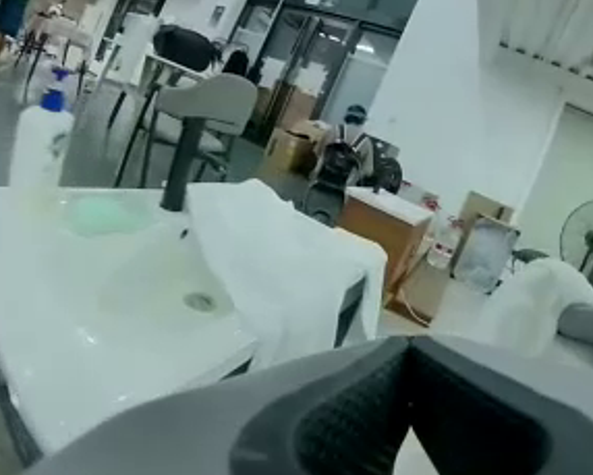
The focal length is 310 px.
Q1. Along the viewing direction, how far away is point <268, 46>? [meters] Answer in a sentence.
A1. I'd estimate 5.19 meters.

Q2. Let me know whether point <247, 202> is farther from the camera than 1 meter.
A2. no

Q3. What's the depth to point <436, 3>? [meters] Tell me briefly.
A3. Looks like 3.30 meters.

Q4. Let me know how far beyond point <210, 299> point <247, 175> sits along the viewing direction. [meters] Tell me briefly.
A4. Close to 2.80 meters.

